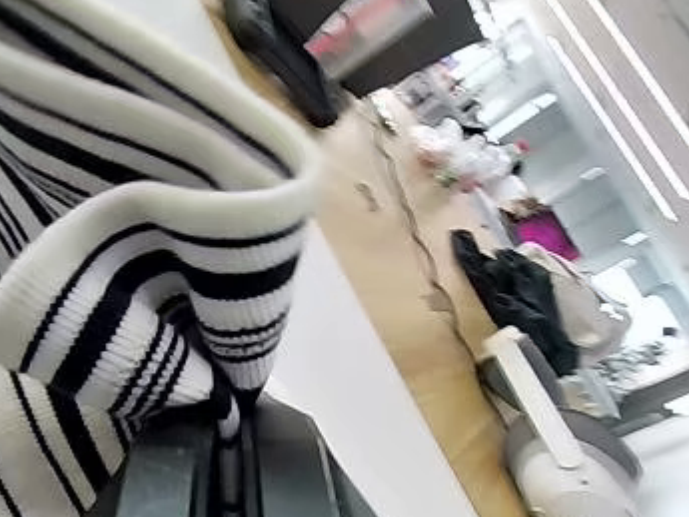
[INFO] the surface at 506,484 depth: 24.4in
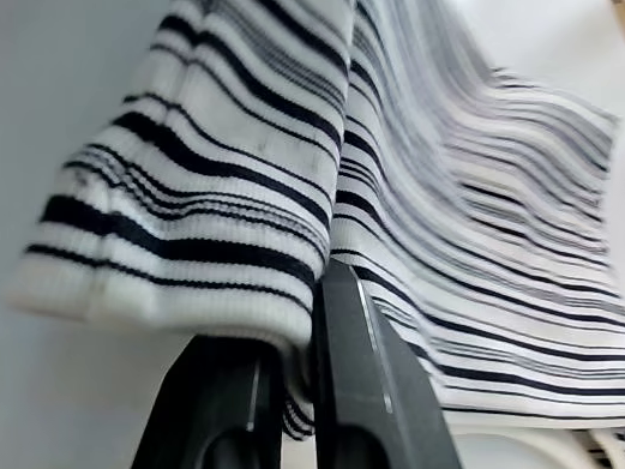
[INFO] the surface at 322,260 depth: 2.8in
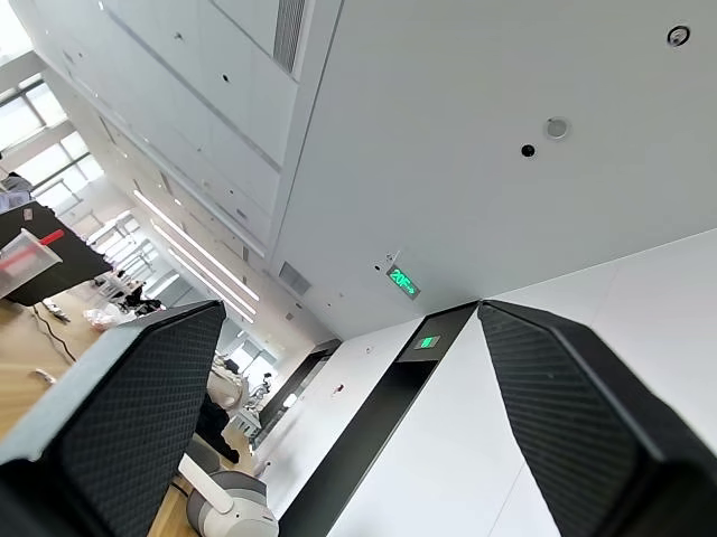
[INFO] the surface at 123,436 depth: 2.4in
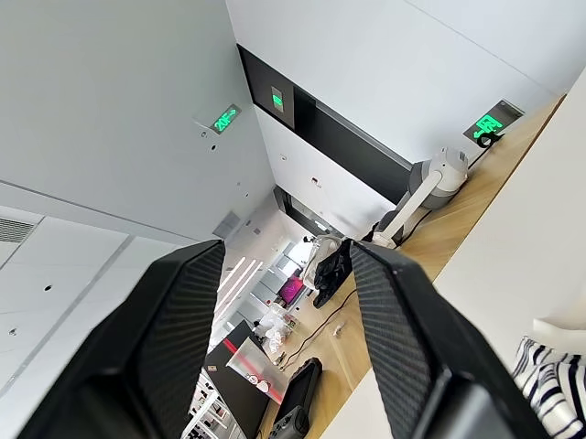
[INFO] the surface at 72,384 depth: 1.9in
